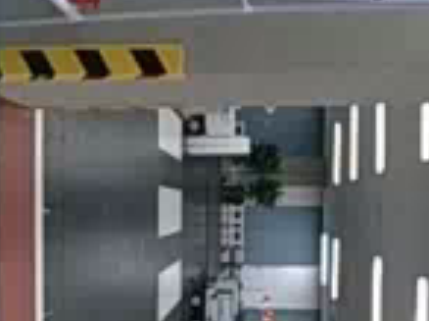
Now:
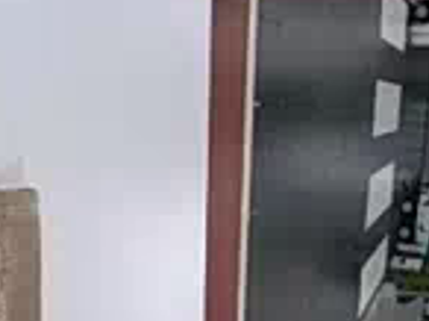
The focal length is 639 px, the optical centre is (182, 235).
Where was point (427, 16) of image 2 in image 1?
[199, 129]
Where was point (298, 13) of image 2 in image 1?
[82, 127]
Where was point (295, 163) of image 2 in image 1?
[84, 265]
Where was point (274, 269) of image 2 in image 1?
out of view
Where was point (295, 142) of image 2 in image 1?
[84, 246]
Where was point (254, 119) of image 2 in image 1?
[43, 224]
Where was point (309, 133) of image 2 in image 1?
[98, 236]
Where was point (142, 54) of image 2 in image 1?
out of view
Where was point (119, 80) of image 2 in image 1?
out of view
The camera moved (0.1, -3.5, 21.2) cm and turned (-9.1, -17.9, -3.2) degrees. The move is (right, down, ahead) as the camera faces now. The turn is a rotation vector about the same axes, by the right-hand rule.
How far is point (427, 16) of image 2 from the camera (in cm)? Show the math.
Match in image 1: (199, 129)
Lens distortion: small
Corrected for the turn = (199, 129) rotated by (9.1, 17.9, 3.2) degrees = (423, 17)
Shift in x = 423 − 427 = -4 px, too small to triangulate
Depth ≈ 822.6 cm
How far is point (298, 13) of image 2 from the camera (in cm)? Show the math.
Match in image 1: (82, 127)
Lens distortion: small
Corrected for the turn = (82, 127) rotated by (9.1, 17.9, 3.2) degrees = (293, 18)
Shift in x = 293 − 298 = -5 px, too small to triangulate
Depth ≈ 352.8 cm
